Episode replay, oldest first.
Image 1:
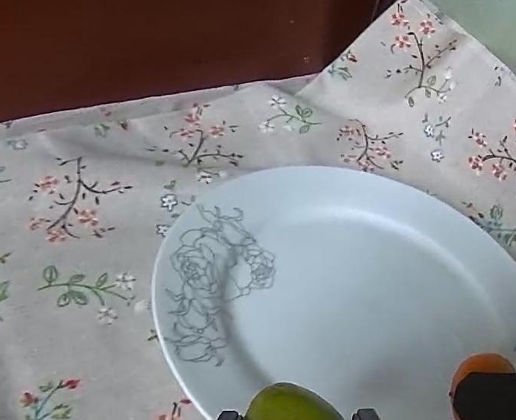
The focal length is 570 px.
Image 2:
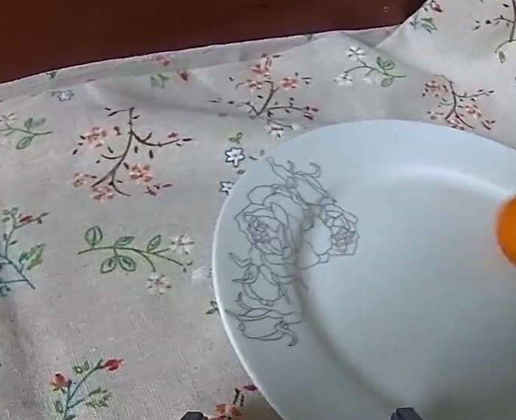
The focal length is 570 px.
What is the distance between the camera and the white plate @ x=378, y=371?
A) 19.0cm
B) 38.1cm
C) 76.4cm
A
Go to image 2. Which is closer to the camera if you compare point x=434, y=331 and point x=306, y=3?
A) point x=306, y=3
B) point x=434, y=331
B
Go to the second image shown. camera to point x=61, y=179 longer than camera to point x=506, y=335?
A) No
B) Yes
B
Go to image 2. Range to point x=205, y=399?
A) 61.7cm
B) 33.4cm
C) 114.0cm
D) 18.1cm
D
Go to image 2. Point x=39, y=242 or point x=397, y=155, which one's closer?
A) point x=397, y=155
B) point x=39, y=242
B
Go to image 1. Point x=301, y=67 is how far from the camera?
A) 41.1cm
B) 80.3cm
A
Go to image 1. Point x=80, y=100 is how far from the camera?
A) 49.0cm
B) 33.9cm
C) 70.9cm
B
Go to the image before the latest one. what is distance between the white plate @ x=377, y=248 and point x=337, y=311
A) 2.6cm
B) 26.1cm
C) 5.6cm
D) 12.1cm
C
